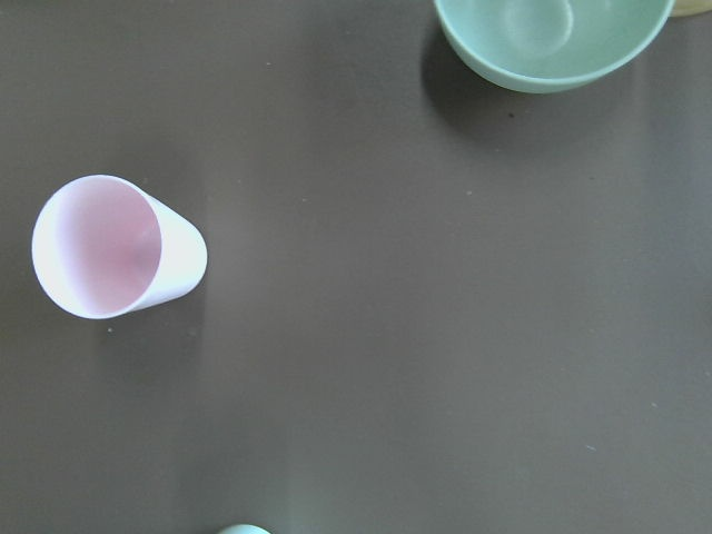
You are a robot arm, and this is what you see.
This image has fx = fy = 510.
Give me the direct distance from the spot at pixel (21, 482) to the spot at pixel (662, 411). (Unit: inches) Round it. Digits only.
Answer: 17
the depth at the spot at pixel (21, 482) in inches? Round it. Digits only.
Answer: 14
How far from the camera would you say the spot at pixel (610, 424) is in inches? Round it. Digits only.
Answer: 13
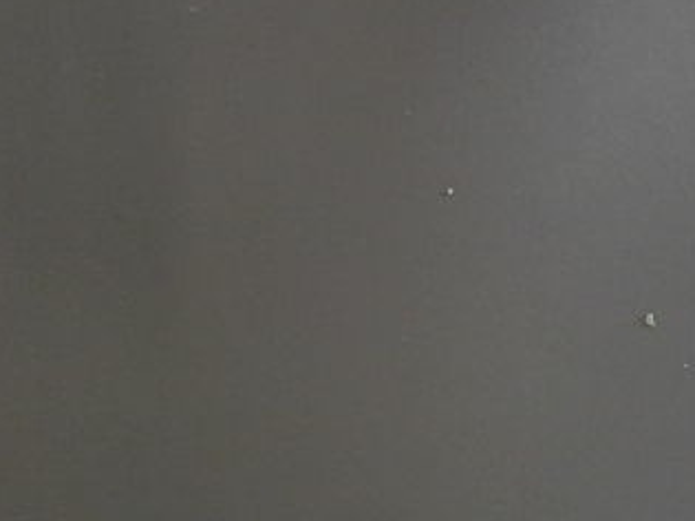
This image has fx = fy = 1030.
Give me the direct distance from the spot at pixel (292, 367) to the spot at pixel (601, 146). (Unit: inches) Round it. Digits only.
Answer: 5
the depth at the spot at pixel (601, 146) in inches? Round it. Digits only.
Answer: 14
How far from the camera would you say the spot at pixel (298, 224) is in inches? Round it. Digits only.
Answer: 14
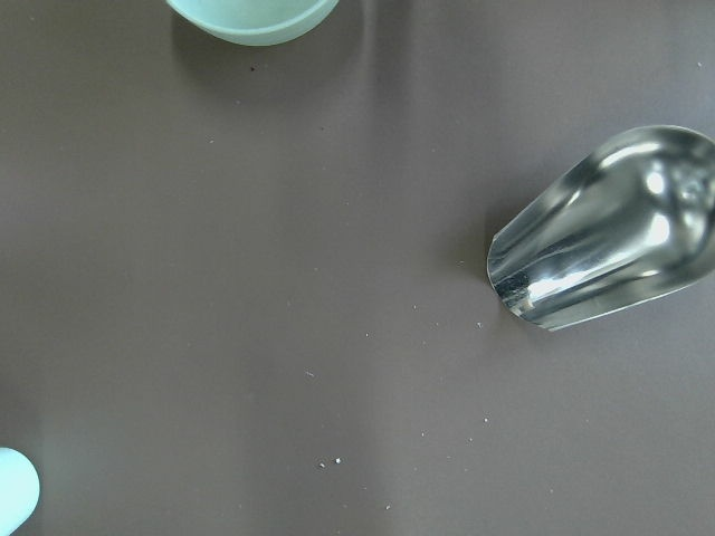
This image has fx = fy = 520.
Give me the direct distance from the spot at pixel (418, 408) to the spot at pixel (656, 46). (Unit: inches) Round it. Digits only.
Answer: 11
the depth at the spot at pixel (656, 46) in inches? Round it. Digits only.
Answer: 13
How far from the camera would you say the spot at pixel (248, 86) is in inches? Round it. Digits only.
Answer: 14
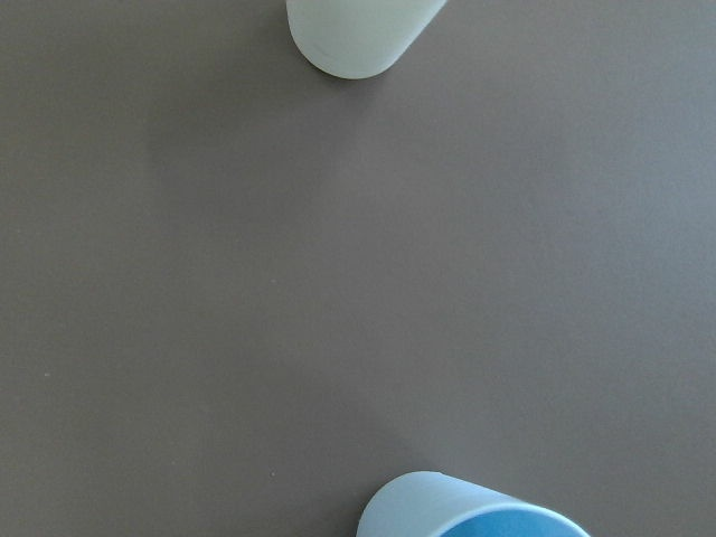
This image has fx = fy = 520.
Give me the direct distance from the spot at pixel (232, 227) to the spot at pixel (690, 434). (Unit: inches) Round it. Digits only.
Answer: 10
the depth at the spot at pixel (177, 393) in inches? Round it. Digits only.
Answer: 8
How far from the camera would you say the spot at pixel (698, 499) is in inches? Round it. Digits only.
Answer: 10
